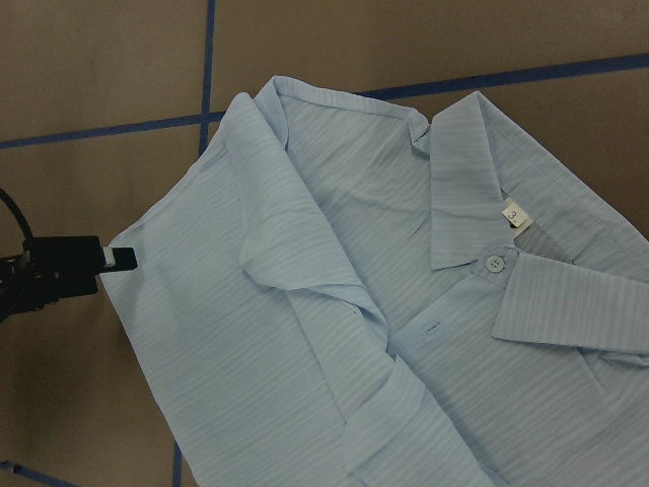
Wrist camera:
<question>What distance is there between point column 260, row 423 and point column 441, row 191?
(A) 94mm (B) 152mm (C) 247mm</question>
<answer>(C) 247mm</answer>
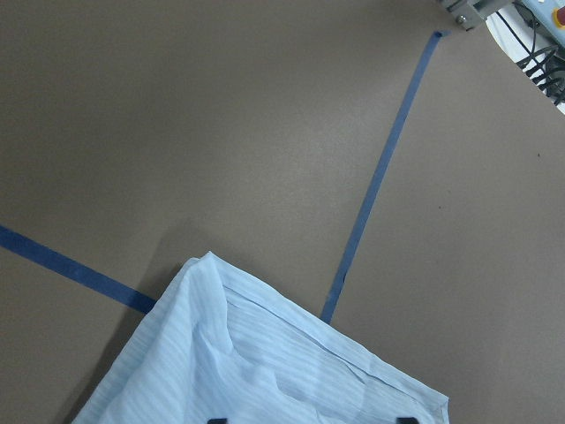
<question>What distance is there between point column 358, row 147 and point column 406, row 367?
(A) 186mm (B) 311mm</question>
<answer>(A) 186mm</answer>
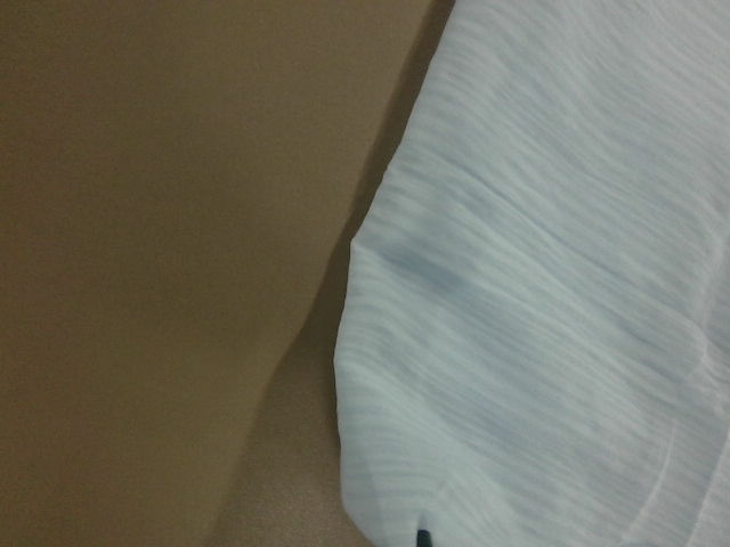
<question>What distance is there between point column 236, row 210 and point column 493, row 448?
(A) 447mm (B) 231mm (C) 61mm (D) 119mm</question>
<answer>(D) 119mm</answer>
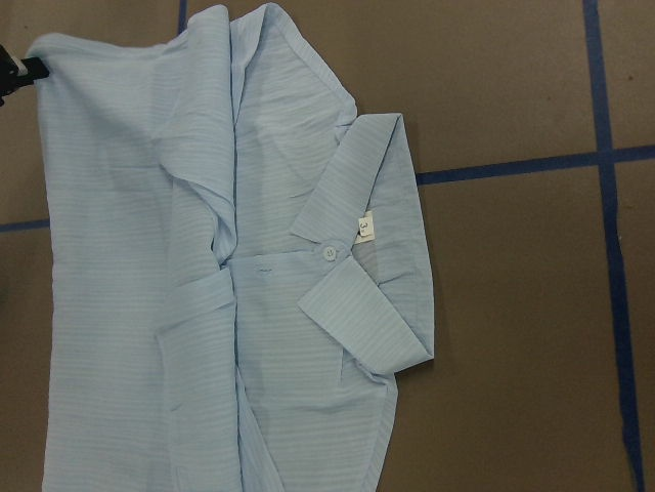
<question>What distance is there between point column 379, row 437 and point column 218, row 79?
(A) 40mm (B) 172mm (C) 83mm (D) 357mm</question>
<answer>(D) 357mm</answer>
